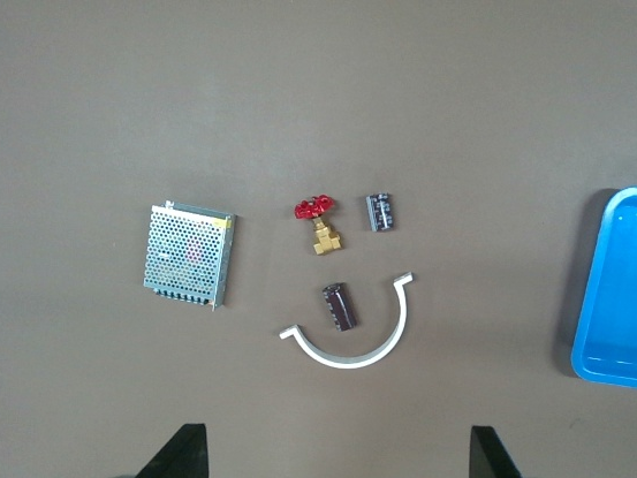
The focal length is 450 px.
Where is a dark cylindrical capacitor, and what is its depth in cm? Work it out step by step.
Location: (335, 294)
Edge pixels: (332, 285), (347, 330)
Size in the image = sqrt((347 - 332)^2 + (330 - 285)^2) = 47 px
Physical size ≈ 6.5 cm
Distance = focal length * physical size / size in the image = 450 * 6.5 / 47 = 62.2 cm
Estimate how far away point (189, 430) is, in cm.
14.2
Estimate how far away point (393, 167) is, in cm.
59.4
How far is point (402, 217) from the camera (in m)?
0.605
